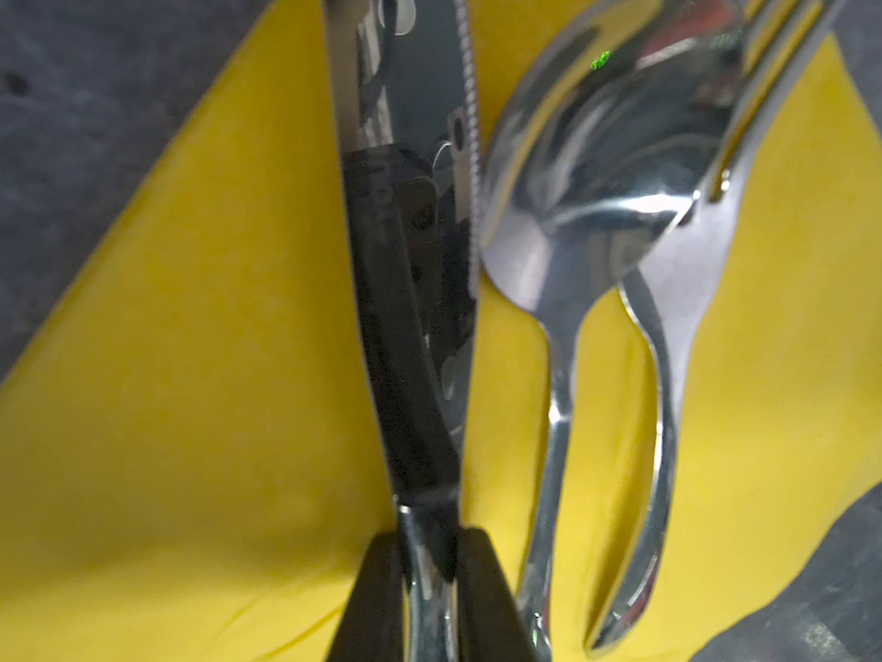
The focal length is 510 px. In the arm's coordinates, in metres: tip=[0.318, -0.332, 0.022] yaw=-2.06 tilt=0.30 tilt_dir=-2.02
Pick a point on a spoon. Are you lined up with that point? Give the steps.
Spoon: at (612, 130)
Going straight down, the gripper lands at: (406, 547)
Offset right in the picture ≈ 0.026 m
Offset up in the picture ≈ 0.074 m
Picture right, in the arm's axes = (cos(yaw), sin(yaw)) = (cos(-2.06), sin(-2.06)) = (-0.470, -0.883)
Picture up, in the arm's axes = (-sin(yaw), cos(yaw)) = (0.883, -0.470)
Move = offset right * picture right + offset up * picture up = 0.026 * (-0.470, -0.883) + 0.074 * (0.883, -0.470) = (0.053, -0.058) m
Goal = tip + move = (0.318, -0.332) + (0.053, -0.058) = (0.371, -0.390) m
Distance to move = sqrt(0.053^2 + (-0.058)^2) = 0.079 m
Lined up (within 0.02 m)? 0.079 >= 0.02, so no
